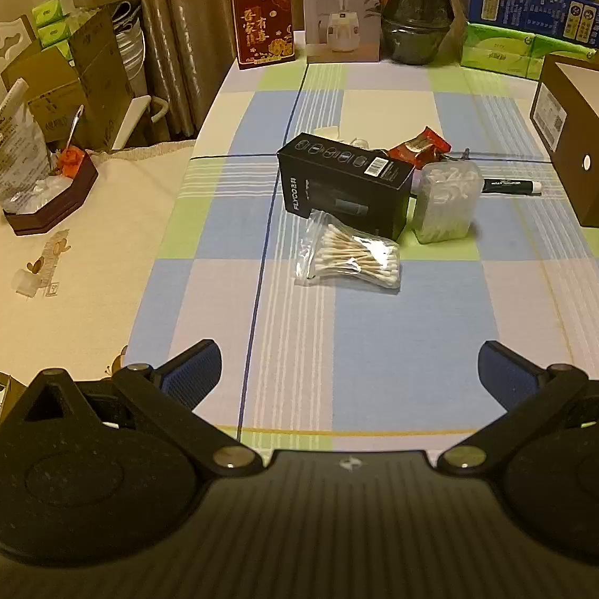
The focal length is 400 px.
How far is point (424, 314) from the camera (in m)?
0.343
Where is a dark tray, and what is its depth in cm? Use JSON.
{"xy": [54, 203], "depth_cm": 75.0}
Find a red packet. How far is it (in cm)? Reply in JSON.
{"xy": [419, 147], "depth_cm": 46.5}
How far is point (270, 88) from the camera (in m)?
0.594
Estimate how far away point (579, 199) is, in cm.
41.5
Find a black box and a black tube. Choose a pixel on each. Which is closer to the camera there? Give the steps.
Black box: at (345, 190), depth ≈ 36.0 cm
Black tube: at (512, 185), depth ≈ 44.3 cm
Depths: 36.0 < 44.3
Closer: black box
